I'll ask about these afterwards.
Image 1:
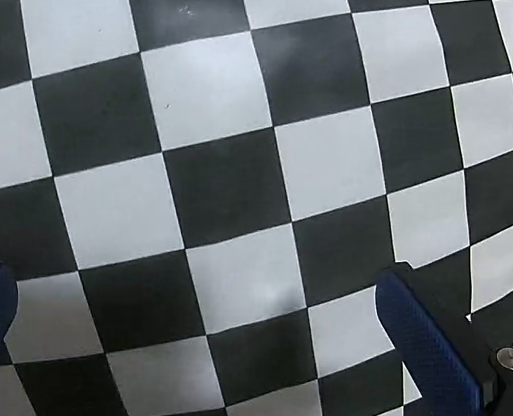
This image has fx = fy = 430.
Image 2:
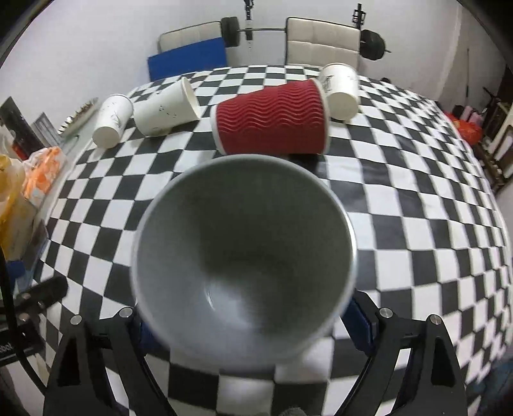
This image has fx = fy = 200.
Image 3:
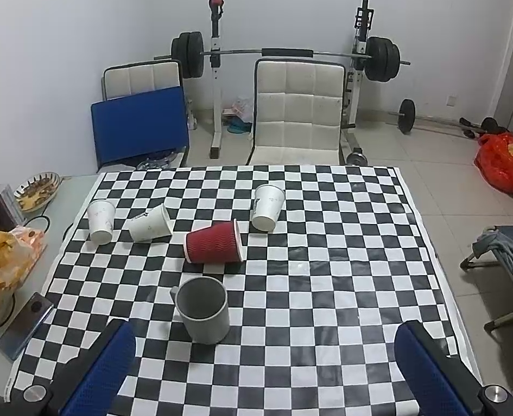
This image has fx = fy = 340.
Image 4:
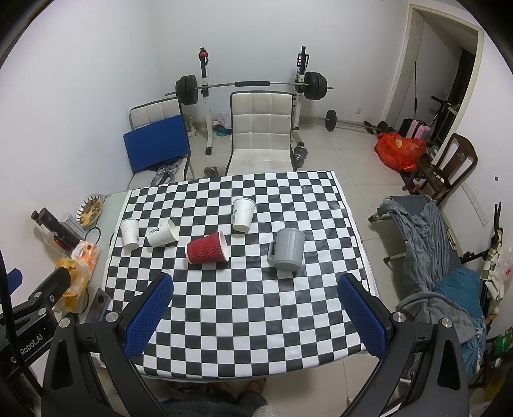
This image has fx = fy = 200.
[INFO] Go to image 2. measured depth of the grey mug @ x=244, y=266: 12.4 centimetres
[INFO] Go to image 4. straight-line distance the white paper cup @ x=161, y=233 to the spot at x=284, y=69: 218.8 centimetres
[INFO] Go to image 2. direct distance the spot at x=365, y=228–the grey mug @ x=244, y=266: 12.4 centimetres
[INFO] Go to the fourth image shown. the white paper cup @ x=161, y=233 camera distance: 55.3 centimetres
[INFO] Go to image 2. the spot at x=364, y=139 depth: 23.1 centimetres
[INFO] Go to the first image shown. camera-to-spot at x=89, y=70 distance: 14.8 centimetres
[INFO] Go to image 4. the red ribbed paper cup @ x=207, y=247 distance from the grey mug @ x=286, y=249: 21.0 centimetres
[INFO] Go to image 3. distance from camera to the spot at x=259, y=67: 137.5 centimetres
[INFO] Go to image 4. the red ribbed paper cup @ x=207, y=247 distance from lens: 51.5 centimetres
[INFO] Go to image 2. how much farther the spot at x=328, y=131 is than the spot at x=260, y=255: 3.6 centimetres
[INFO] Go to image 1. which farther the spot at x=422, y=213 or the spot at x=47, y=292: the spot at x=422, y=213
